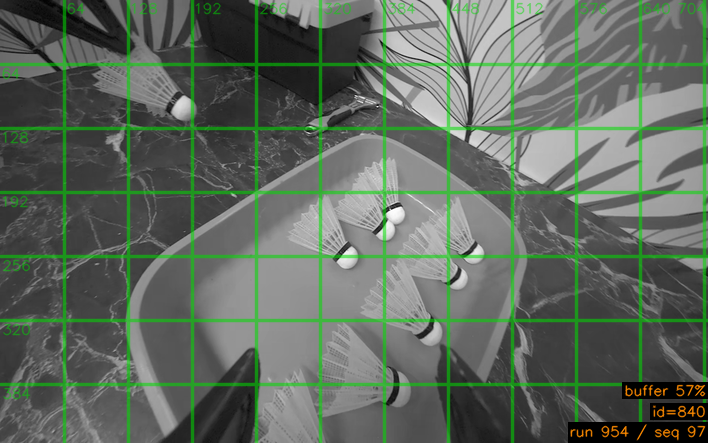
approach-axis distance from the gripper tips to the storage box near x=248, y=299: 0.134 metres
